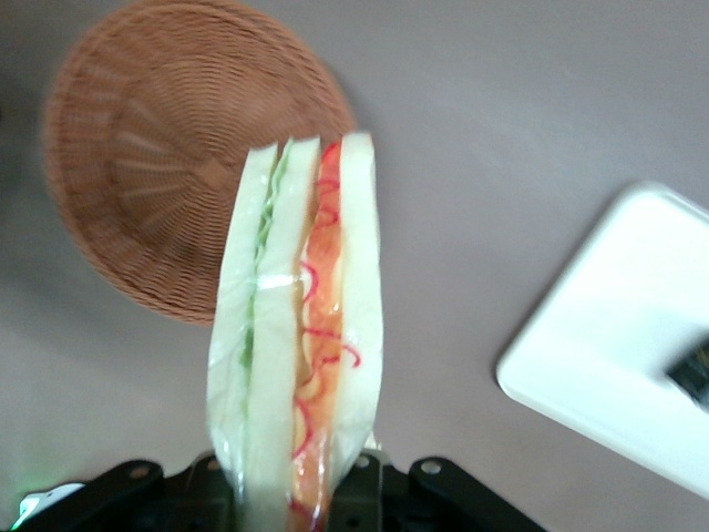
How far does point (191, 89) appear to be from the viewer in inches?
15.84

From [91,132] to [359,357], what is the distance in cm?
41.1

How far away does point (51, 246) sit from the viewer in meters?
0.47

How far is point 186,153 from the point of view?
421 mm

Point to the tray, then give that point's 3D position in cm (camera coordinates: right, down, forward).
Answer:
(588, 378), at (26.1, 12.0, 48.3)

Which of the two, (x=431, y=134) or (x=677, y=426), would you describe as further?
(x=677, y=426)

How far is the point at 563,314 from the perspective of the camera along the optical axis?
18.15 inches

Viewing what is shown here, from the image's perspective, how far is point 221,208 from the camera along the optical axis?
43.6 cm

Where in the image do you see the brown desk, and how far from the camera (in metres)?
(499, 144), 0.414 metres

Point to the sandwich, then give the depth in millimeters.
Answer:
[302, 343], 114 millimeters

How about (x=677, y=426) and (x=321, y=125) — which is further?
(x=677, y=426)

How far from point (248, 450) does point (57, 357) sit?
534mm

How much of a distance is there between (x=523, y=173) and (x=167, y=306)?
1.232 feet

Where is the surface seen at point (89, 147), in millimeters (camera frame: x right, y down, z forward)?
(-254, -117, 404)

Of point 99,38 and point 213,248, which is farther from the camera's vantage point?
point 213,248

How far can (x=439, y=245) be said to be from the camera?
44.8 centimetres

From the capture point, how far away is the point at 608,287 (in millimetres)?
449

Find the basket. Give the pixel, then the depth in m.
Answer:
[143,176], 0.429 m

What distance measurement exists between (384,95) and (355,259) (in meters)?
0.33

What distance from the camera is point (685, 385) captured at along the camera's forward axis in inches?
18.05

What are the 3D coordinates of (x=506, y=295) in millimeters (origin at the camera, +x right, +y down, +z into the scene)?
(160, 25, 459)
